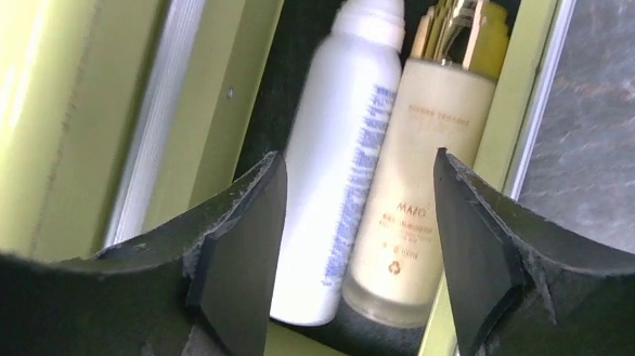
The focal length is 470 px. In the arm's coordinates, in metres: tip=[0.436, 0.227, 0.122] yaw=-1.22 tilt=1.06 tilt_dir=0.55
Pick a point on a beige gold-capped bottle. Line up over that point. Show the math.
Beige gold-capped bottle: pixel (452, 71)
Spot straight below the gripper: (402, 166)
Offset right in the image ≈ 0.023 m
Offset up in the image ≈ 0.039 m
Image right, in the arm's axes = (cos(yaw), sin(yaw)) = (cos(-1.22), sin(-1.22)) = (0.344, -0.939)
Image up, in the arm's axes = (-sin(yaw), cos(yaw)) = (0.939, 0.344)
Move = offset right * image right + offset up * image up = 0.023 * (0.344, -0.939) + 0.039 * (0.939, 0.344) = (0.045, -0.008) m
Goal = tip + move = (0.436, 0.227) + (0.045, -0.008) = (0.481, 0.219) m
Length of the move = sqrt(0.045^2 + (-0.008)^2) = 0.046 m
Lined up to begin with (within 0.02 m)? 0.046 >= 0.02, so no
